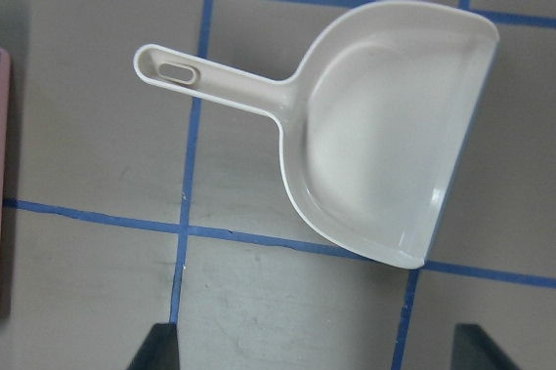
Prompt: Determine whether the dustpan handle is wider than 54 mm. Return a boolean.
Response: false

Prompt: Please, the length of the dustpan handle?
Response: 152 mm

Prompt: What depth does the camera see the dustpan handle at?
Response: 394 mm

